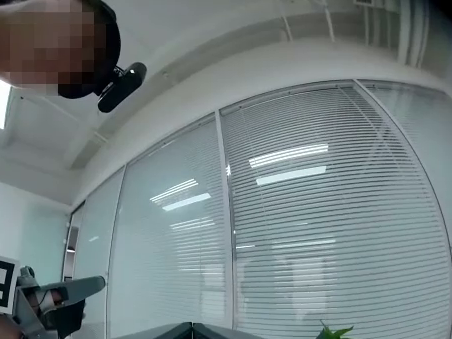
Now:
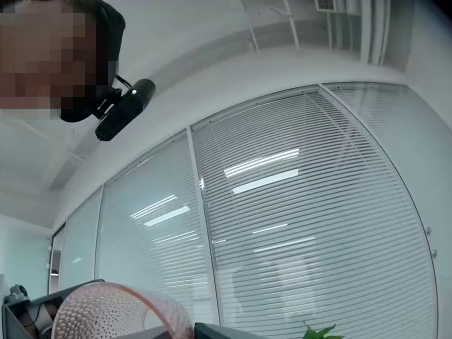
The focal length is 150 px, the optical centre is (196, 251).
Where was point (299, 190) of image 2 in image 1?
[325, 189]
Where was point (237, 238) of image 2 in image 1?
[258, 231]
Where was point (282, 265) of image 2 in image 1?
[300, 265]
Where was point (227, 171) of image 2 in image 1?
[253, 161]
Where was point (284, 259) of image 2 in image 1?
[303, 259]
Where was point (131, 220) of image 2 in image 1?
[151, 203]
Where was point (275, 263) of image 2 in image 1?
[294, 262]
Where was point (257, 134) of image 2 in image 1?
[289, 126]
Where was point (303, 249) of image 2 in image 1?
[323, 251]
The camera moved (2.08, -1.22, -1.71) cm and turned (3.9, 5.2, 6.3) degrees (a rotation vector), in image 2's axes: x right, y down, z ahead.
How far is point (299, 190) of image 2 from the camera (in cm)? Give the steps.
In image 1: (325, 189)
Lens distortion: too large to triangulate
Depth ≈ 59.7 cm
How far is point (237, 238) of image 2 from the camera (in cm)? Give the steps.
In image 1: (258, 231)
Lens distortion: small
Corrected for the turn = (258, 231) rotated by (-3.9, -5.2, -6.3) degrees = (240, 236)
Shift in x = 240 - 237 = 3 px, too small to triangulate
Depth ≈ 70.0 cm
